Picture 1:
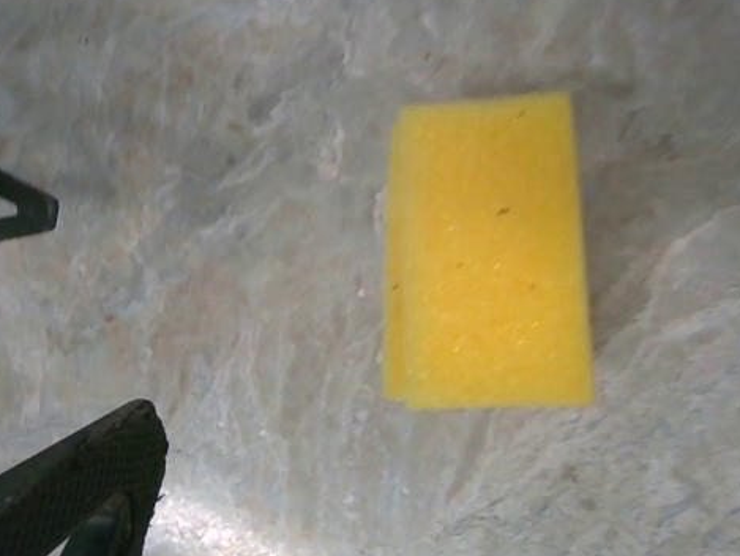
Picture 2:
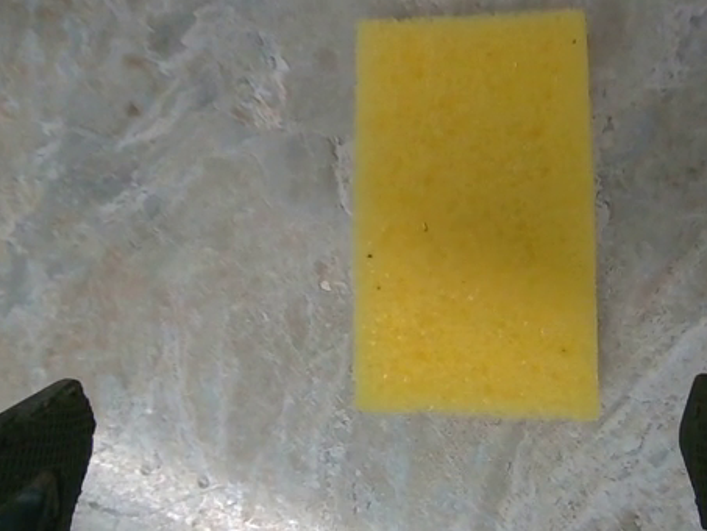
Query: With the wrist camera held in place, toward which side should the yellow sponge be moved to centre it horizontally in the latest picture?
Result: left
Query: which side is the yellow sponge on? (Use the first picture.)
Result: right
